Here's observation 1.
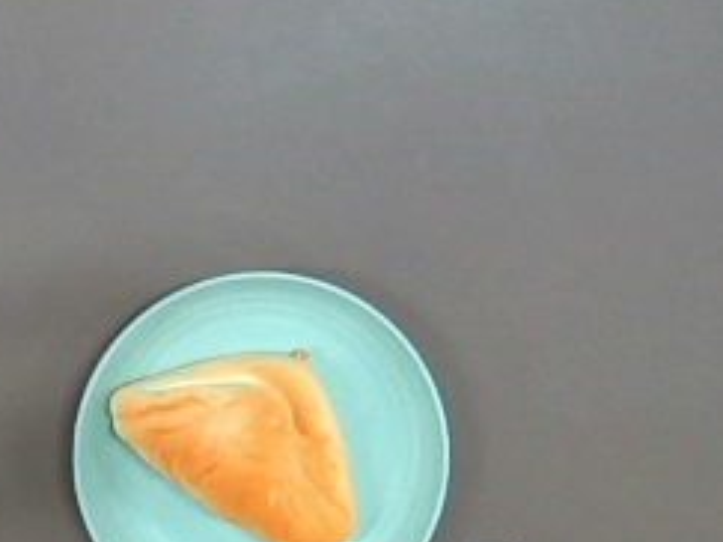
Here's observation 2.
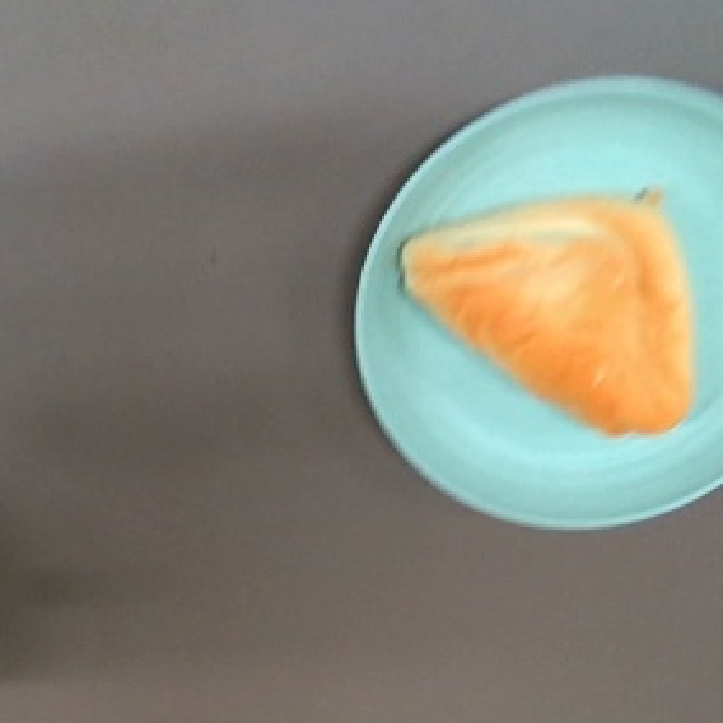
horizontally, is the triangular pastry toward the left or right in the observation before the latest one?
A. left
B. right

A. left

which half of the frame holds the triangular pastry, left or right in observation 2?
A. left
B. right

B. right

